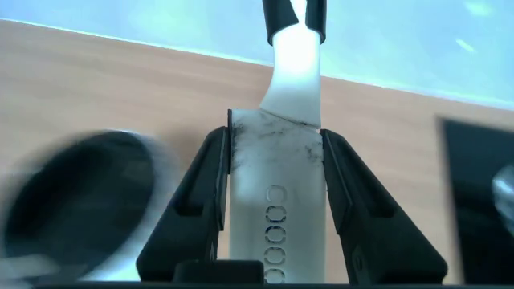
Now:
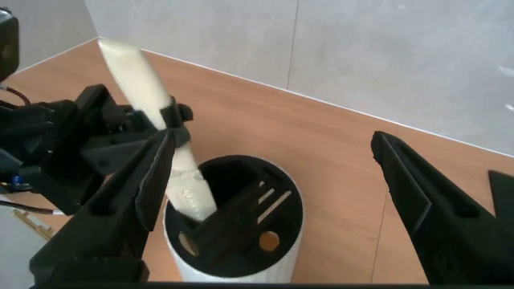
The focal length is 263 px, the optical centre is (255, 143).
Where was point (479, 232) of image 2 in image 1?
on the gripper
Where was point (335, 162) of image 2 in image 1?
hidden
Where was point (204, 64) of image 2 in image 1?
[124, 40]
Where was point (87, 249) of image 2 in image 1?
on the gripper
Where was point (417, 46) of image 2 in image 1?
out of view
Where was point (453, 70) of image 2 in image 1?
[389, 14]
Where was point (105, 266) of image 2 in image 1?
on the gripper
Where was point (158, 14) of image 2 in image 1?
out of view
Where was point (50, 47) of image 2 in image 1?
out of view
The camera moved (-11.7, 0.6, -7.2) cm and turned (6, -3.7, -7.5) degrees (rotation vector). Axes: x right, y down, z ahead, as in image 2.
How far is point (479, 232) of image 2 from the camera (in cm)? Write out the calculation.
Same point in image 1: it moves with the camera, so can't triangulate
Estimated depth ≈ 7.1 cm
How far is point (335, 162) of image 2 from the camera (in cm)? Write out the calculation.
Same point in image 1: hidden, so can't triangulate
Estimated depth ≈ 59.9 cm
